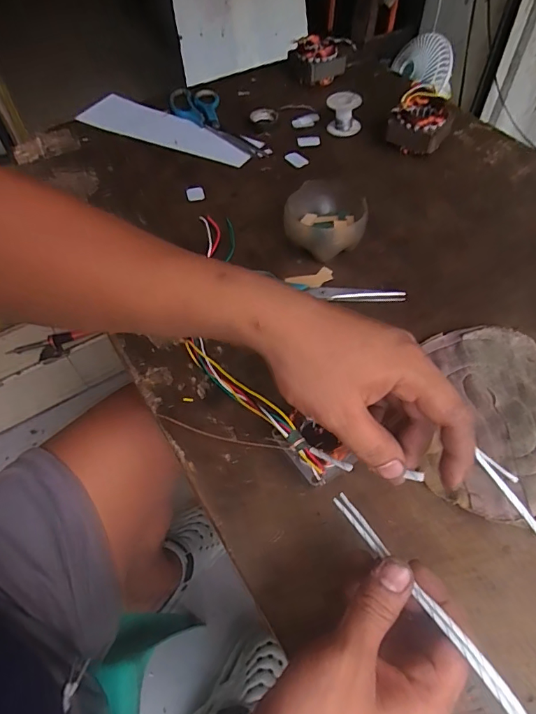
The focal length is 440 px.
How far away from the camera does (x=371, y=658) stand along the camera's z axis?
8.92 inches

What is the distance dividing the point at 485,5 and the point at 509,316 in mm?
1266

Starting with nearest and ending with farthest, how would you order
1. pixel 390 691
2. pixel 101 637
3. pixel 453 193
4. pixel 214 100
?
1. pixel 390 691
2. pixel 101 637
3. pixel 453 193
4. pixel 214 100

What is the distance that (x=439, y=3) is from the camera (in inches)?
52.65

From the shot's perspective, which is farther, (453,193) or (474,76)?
(474,76)

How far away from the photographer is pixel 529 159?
2.062ft

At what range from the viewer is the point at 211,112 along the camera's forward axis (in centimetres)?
71.6

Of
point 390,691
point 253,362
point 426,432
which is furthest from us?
point 253,362

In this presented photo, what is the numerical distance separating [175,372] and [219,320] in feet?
0.618

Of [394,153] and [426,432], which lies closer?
[426,432]

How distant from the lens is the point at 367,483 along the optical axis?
0.366 m

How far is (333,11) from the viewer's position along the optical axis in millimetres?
1567

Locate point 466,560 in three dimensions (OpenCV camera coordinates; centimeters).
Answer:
(15.2, 15.5, 32.9)

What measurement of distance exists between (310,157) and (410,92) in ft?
0.572

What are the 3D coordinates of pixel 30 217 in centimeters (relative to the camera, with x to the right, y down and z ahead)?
(-13.2, -7.8, 25.4)

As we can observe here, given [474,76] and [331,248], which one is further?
[474,76]

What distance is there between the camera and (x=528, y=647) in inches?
11.59

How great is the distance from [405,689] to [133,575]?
0.672 metres

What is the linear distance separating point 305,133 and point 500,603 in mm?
651

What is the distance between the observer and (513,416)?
1.267 feet

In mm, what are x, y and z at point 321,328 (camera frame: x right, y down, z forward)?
(30, -16, 245)

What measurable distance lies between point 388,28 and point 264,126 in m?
1.141

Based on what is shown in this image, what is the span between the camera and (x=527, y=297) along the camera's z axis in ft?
1.554
